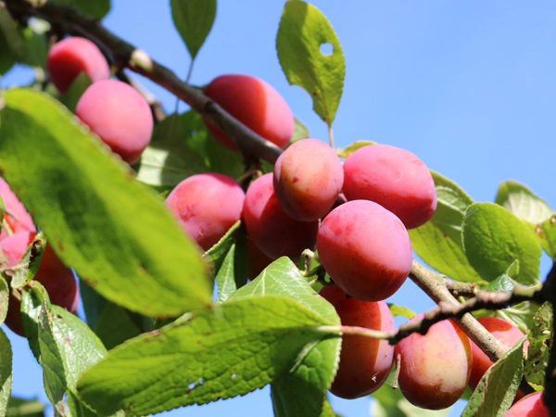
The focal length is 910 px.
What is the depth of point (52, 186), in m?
0.317
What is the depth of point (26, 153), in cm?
31.9
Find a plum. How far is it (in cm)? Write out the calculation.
Position in the image: (360, 348)
Endpoints: (357, 299), (364, 395)
Apparent size = sqrt((364 - 357)^2 + (395 - 299)^2) = 96 px
True size: about 4.4 cm
Depth = focal length * true size / apparent size = 910 * 4.4 / 96 = 41.7 cm
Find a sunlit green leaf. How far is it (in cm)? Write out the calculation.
Position in the image: (446, 233)
Endpoints: (441, 175), (448, 275)
Apparent size = sqrt((448 - 441)^2 + (275 - 175)^2) = 100 px
True size: about 5.9 cm
Depth = focal length * true size / apparent size = 910 * 5.9 / 100 = 53.7 cm
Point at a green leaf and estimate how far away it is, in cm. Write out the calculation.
Position in the image: (51, 359)
Endpoints: (44, 292), (59, 414)
Apparent size = sqrt((59 - 44)^2 + (414 - 292)^2) = 123 px
True size: about 5.6 cm
Depth = focal length * true size / apparent size = 910 * 5.6 / 123 = 41.4 cm
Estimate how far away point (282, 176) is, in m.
0.431
